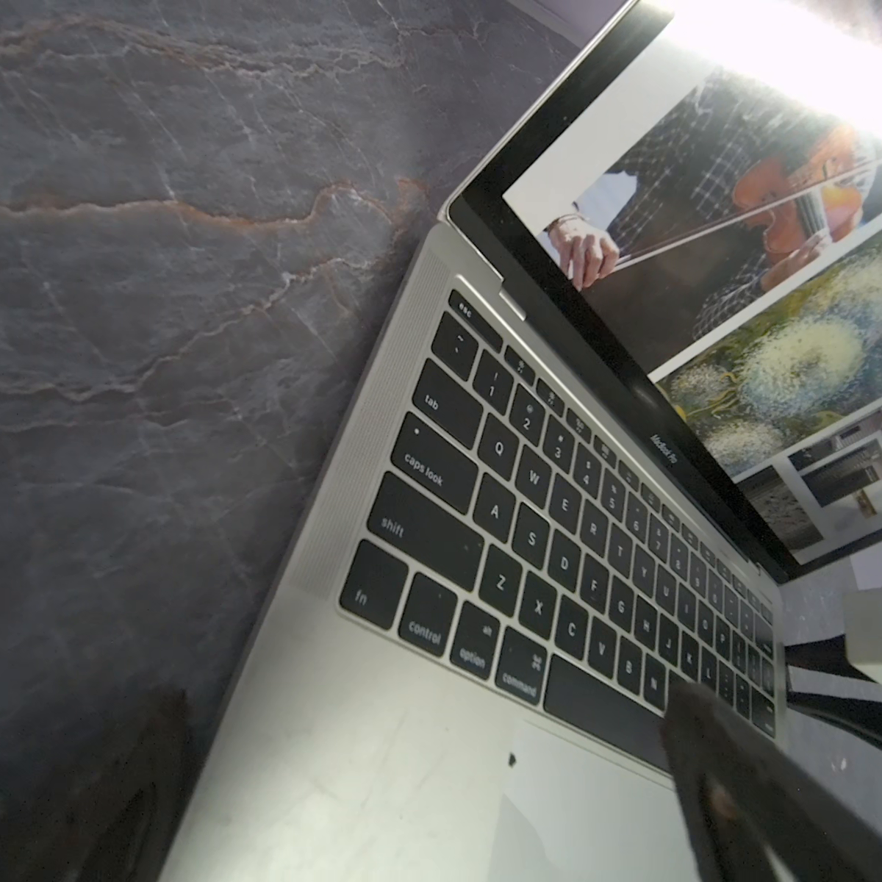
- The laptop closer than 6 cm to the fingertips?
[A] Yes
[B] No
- [B]
